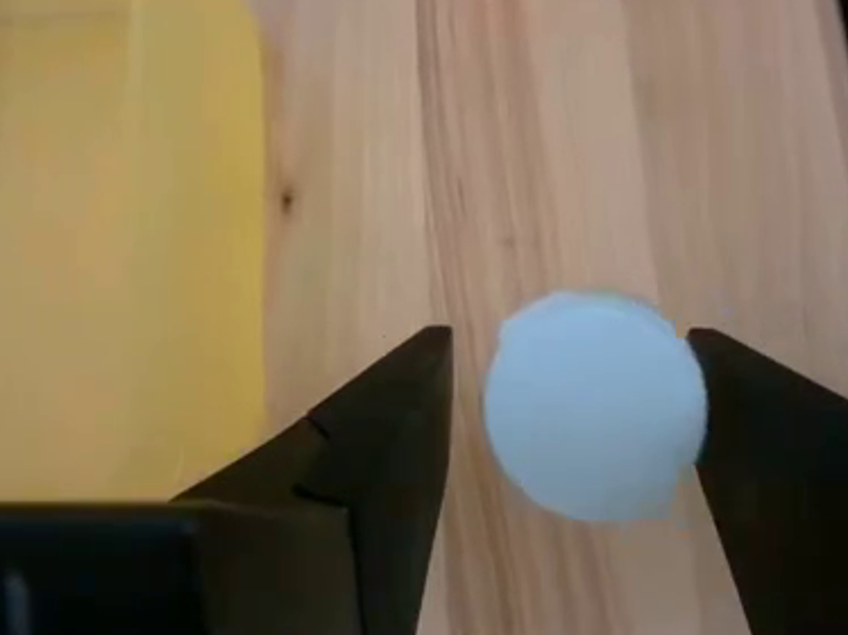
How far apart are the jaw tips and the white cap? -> 20 mm.
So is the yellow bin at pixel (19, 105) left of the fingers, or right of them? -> Left.
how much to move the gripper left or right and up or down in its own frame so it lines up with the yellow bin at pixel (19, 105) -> Left: 118 mm, up: 29 mm.
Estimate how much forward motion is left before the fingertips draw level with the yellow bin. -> 67 mm.
